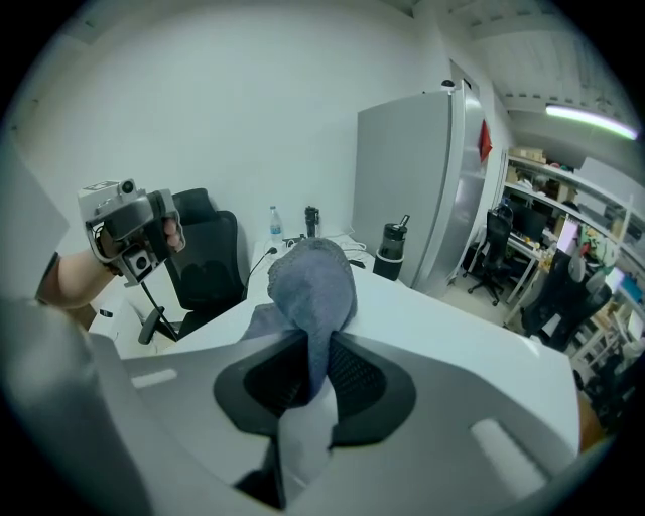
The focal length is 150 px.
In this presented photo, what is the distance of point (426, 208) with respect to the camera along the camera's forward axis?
49.1 centimetres

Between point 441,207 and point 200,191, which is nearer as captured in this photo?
point 441,207

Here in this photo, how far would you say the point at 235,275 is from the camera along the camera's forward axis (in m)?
0.843

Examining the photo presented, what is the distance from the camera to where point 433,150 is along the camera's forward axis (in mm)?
392

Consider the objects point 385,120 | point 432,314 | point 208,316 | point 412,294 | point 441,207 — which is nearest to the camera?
point 432,314

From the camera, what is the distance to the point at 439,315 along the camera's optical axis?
0.484 ft

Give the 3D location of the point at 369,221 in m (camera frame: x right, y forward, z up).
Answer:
(0.266, 0.803, 0.190)

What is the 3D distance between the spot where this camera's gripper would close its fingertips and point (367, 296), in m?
0.100

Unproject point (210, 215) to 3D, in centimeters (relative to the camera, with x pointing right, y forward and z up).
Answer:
(-59.0, 68.9, 21.6)

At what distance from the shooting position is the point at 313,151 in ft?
2.499

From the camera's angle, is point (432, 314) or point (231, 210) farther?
point (231, 210)

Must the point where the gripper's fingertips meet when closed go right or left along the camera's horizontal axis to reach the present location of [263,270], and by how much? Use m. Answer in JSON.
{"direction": "left", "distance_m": 0.245}

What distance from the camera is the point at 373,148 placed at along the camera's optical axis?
0.626 m

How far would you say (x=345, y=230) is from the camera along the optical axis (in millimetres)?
1054

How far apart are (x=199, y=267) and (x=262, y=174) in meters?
0.651

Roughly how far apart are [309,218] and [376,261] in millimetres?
539

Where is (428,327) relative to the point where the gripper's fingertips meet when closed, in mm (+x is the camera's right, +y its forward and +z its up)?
(126, 31, -26)

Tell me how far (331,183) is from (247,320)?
35.46 inches

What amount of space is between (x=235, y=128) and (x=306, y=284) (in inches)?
37.19

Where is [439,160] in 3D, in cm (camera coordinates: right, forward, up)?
(40.4, 38.7, 32.3)

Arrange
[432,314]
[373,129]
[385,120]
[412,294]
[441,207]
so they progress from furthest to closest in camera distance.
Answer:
1. [373,129]
2. [385,120]
3. [441,207]
4. [412,294]
5. [432,314]

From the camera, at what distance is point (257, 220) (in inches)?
34.25

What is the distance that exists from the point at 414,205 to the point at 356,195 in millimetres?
384

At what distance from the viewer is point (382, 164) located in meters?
0.616

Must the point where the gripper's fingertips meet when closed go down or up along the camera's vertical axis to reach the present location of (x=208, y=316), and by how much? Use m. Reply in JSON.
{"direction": "down", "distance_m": 0.330}

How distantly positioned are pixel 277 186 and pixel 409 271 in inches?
32.31

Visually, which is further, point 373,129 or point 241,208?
point 241,208
